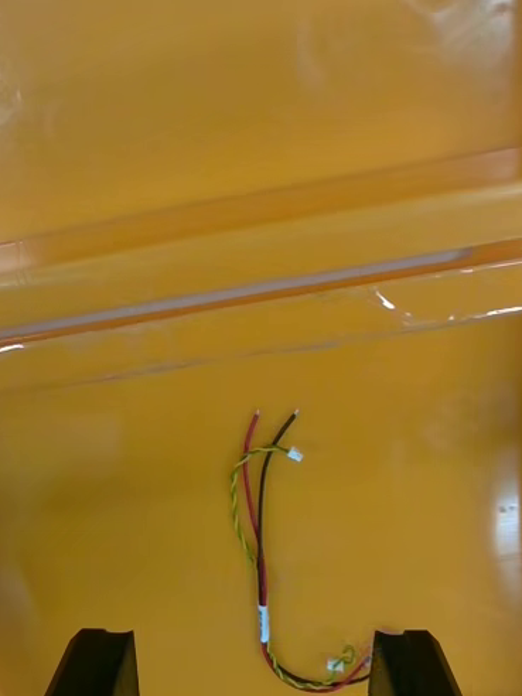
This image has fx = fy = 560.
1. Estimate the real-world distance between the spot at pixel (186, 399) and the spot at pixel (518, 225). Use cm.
~14.1 centimetres.
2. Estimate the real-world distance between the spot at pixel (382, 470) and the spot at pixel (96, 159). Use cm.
~17.0 centimetres.
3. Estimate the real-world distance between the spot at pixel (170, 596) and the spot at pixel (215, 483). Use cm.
~6.8 centimetres.
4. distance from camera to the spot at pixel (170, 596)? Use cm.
~26.5 centimetres.
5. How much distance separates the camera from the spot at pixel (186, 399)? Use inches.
~9.1 inches.
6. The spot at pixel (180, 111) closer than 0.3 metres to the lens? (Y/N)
Y.
